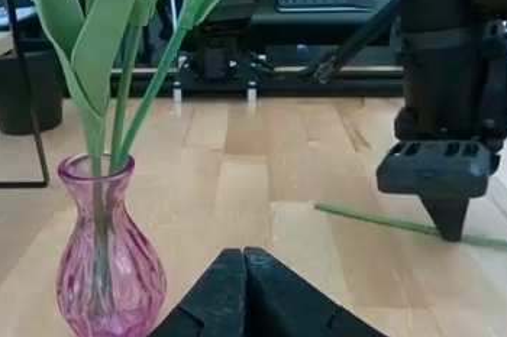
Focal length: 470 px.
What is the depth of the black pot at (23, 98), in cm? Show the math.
Real size ≈ 9.4 cm
Edges: (15, 56), (30, 131)
Apparent size = √((30 − 15)² + (131 − 56)²) = 76 px
Depth = focal length × real size ÷ apparent size = 470 × 9.4 ÷ 76 = 58.1 cm
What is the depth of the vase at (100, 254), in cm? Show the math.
Real size ≈ 4.9 cm
Edges: (63, 254), (157, 255)
Apparent size = √((157 − 63)² + (255 − 254)²) = 94 px
Depth = focal length × real size ÷ apparent size = 470 × 4.9 ÷ 94 = 24.5 cm
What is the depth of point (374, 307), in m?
0.293
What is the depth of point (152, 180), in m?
0.463
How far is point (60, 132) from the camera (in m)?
0.592
